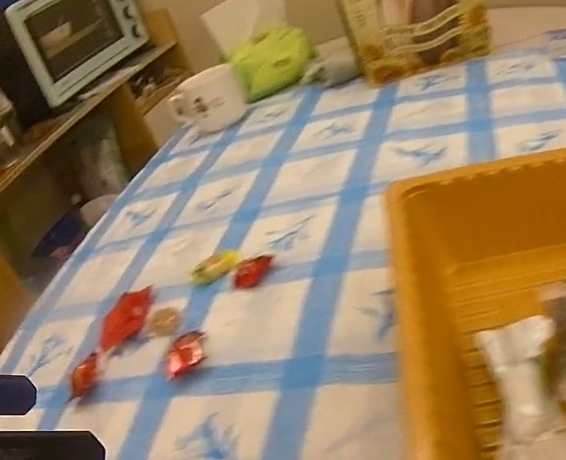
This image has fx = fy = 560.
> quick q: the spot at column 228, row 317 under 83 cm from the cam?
Yes.
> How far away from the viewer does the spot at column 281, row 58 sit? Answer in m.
Somewhere near 0.902 m.
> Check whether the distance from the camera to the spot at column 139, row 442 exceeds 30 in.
No.
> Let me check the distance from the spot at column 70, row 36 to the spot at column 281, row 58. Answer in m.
~0.797 m
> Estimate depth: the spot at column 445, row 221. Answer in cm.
Roughly 38.9 cm.
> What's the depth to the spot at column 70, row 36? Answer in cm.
Approximately 140.3 cm.
